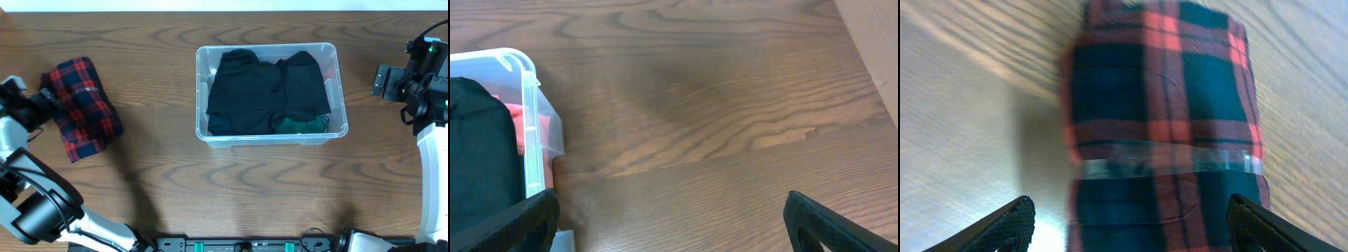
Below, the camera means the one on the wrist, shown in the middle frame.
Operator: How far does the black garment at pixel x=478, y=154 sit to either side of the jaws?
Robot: Something like 18.9 centimetres to the left.
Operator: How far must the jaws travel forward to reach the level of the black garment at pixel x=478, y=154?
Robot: Roughly 11.3 centimetres.
